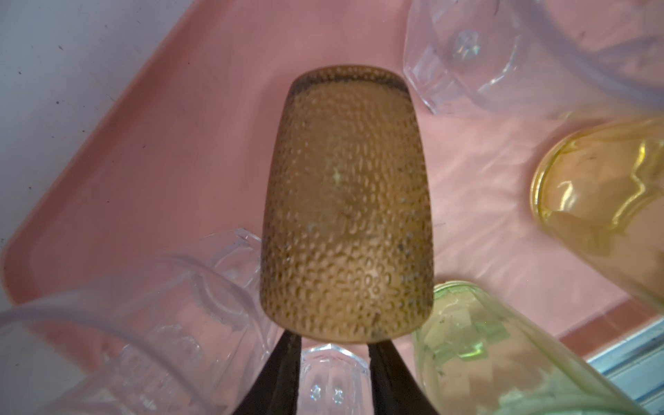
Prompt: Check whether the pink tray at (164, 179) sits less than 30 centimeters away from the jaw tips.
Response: yes

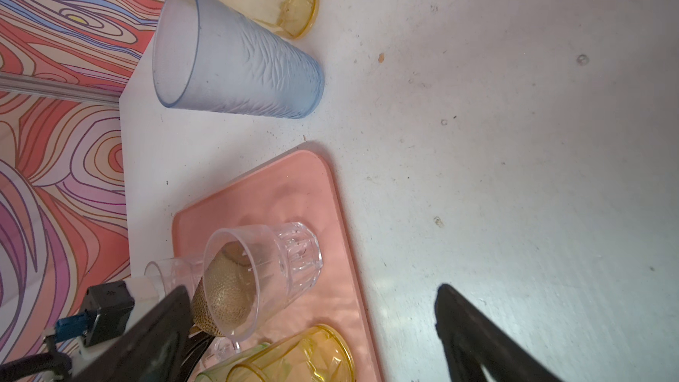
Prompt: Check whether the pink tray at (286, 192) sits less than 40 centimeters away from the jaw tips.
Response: yes

